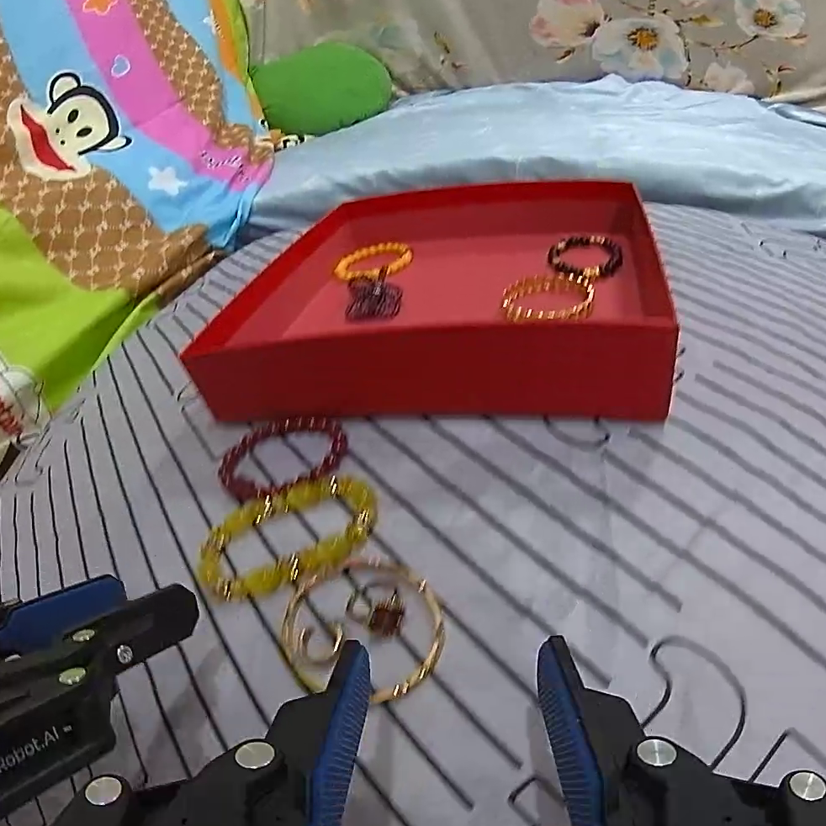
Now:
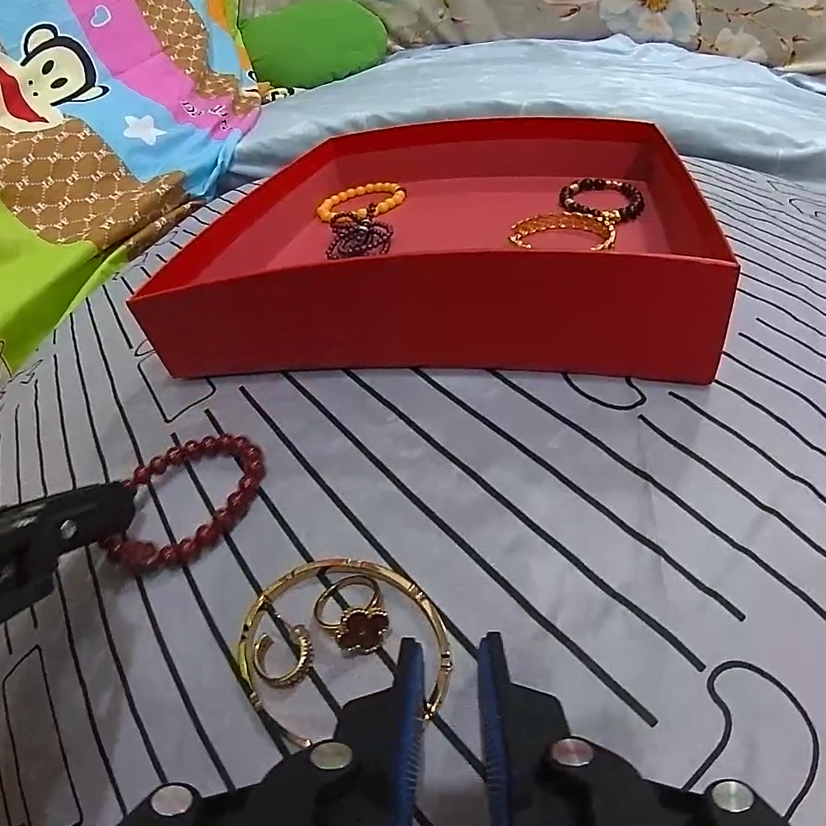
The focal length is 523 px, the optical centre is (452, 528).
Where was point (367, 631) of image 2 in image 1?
[388, 622]
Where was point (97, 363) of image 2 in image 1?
[141, 405]
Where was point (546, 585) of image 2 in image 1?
[523, 584]
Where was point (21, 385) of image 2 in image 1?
[67, 422]
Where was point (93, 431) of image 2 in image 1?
[145, 467]
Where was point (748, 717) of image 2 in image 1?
[684, 682]
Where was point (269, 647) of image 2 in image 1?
[311, 636]
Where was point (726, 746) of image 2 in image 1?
[665, 703]
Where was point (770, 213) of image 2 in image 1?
[738, 257]
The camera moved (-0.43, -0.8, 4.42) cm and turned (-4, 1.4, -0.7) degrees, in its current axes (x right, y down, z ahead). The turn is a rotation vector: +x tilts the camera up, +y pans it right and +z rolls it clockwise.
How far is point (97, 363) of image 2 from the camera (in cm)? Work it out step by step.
In image 1: (141, 405)
Lens distortion: too large to triangulate
Estimated depth ~ 26.1 cm
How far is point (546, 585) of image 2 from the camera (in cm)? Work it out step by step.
In image 1: (523, 584)
Lens distortion: small
With the camera's turn undone = (523, 584) rotated by (4, -1.4, 0.7) degrees = (509, 548)
Parallax in x = 509 - 546 = -37 px
Pixels from centre = 509 - 452 = 57 px
Depth = (focal length * move right - pixels from centre * move ahead) / parallax = (523 * (-0.43) - 57 * 4.42) / (-37) = (-224.89 - 251.94) / (-37) = -476.83 / (-37) = 12.9 cm
